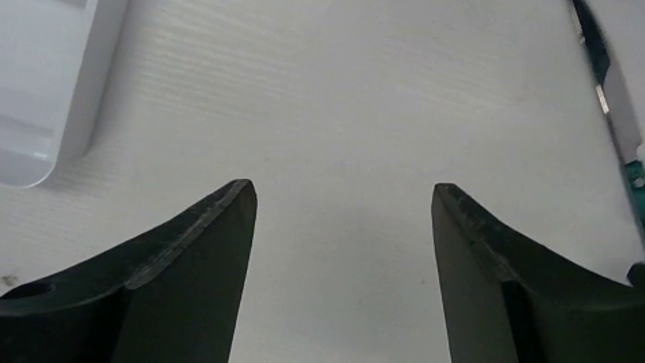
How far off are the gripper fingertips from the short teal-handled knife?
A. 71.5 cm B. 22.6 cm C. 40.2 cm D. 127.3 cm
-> B. 22.6 cm
